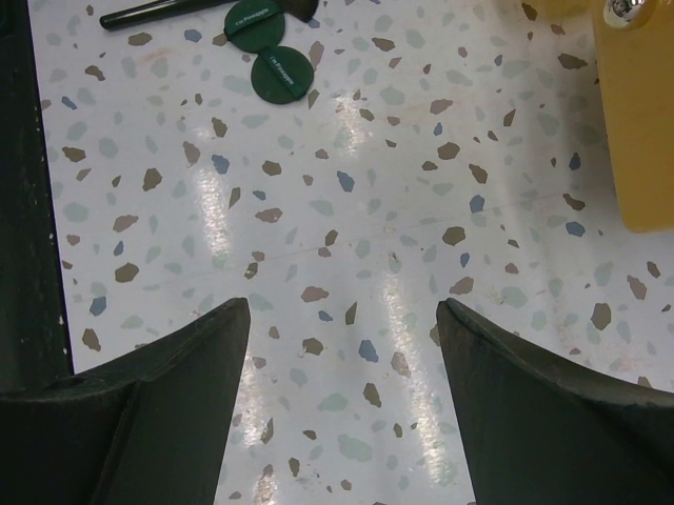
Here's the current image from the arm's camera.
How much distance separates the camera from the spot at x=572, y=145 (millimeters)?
About 343 millimeters

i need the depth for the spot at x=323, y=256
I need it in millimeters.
About 326 millimeters

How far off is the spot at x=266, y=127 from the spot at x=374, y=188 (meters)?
About 0.103 meters

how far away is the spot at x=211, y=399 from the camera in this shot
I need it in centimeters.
About 10.8 centimeters

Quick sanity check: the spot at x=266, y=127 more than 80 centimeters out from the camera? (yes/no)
No

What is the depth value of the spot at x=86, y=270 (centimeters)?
About 32.1 centimeters

